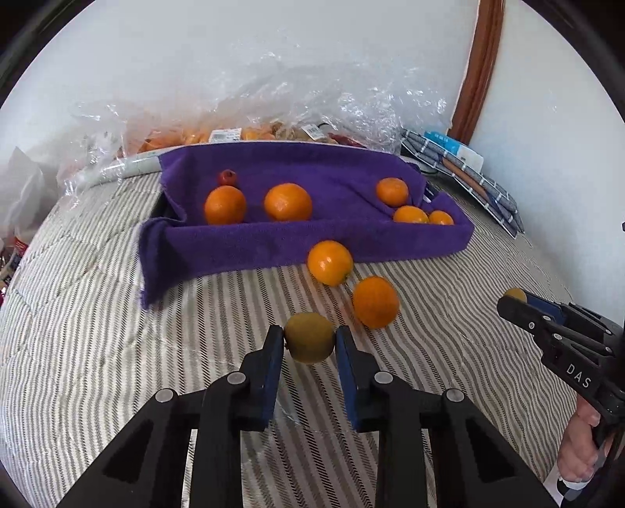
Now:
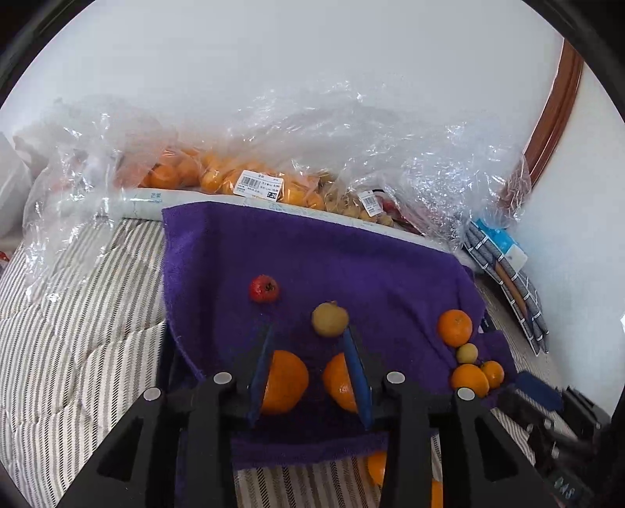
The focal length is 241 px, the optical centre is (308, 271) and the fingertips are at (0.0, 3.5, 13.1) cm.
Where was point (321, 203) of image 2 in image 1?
[273, 138]
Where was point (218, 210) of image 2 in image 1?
[193, 148]
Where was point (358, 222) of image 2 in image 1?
[301, 141]
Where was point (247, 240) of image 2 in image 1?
[216, 162]
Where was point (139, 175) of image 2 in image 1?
[137, 147]
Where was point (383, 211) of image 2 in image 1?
[327, 137]
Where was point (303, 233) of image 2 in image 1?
[256, 151]
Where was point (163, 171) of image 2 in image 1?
[155, 142]
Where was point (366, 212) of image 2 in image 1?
[310, 137]
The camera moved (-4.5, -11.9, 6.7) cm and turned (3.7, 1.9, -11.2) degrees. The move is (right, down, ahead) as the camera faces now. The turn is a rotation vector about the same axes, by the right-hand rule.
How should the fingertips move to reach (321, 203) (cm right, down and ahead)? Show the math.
Same point in image 1: (273, 138)
Lens distortion: too large to triangulate
Depth by eye ≈ 30.1 cm
Right of the camera ≈ 1.6 cm
Down from the camera ≈ -8.7 cm
Offset = (right, down, depth) − fingertips = (1.6, -8.7, 30.1) − (0.0, 3.5, 13.1) = (1.6, -12.2, 17.0) cm
If I closed now, would that point be between the fingertips? no
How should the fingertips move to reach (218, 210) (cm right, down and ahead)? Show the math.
Same point in image 1: (193, 148)
Lens distortion: too large to triangulate
Depth by eye ≈ 20.5 cm
Right of the camera ≈ -8.3 cm
Down from the camera ≈ -5.6 cm
Offset = (right, down, depth) − fingertips = (-8.3, -5.6, 20.5) − (0.0, 3.5, 13.1) = (-8.3, -9.1, 7.4) cm
If I closed now, would that point be between the fingertips? no
